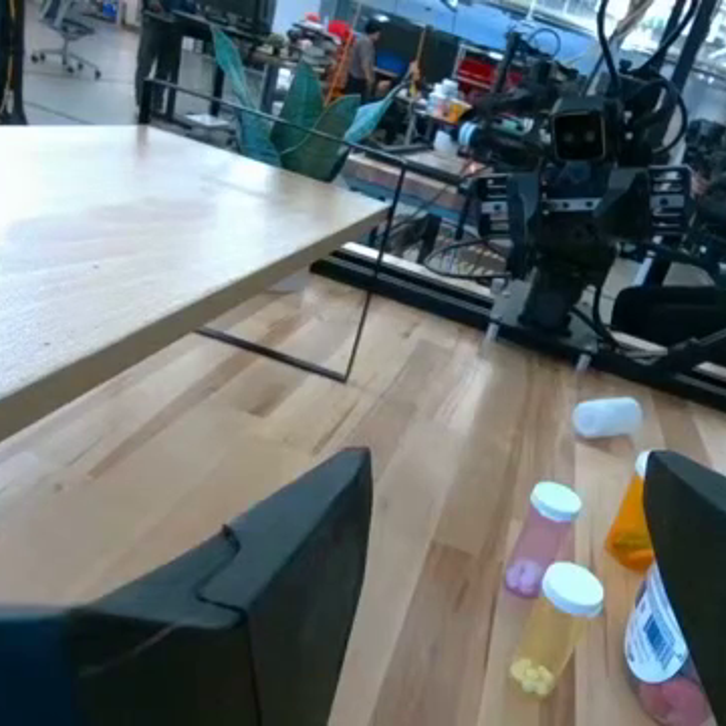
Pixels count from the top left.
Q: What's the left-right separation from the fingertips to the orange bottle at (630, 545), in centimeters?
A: Maybe 9.7 cm to the right.
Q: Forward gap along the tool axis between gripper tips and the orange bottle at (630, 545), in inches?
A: About 10.2 in along the axis.
